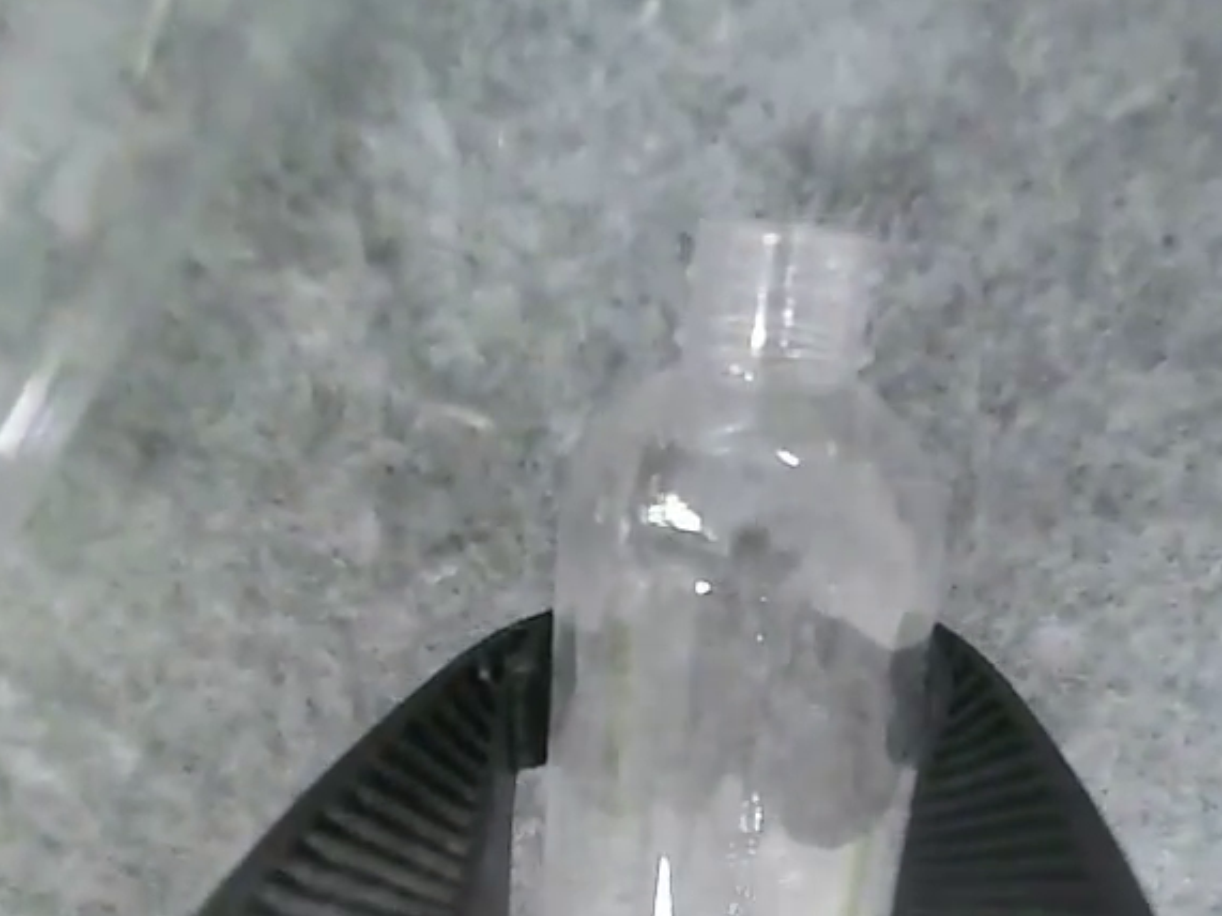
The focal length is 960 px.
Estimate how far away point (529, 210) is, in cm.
11.1
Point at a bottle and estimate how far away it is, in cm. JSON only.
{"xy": [752, 536], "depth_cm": 11.8}
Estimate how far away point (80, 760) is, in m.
0.132
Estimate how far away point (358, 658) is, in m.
0.130
